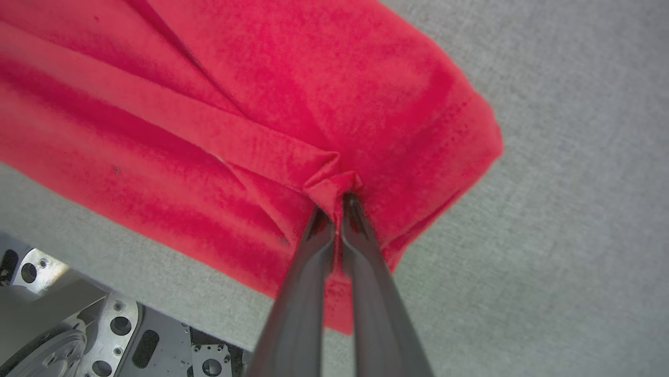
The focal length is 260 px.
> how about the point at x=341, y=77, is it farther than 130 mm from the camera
Nope.
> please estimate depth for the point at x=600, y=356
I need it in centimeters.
12.3 cm.
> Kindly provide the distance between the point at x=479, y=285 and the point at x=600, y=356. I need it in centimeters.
8.4 cm.
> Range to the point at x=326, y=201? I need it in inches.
3.7 in.
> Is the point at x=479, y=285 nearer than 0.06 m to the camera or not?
Nope.
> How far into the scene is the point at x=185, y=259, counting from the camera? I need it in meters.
0.118 m.
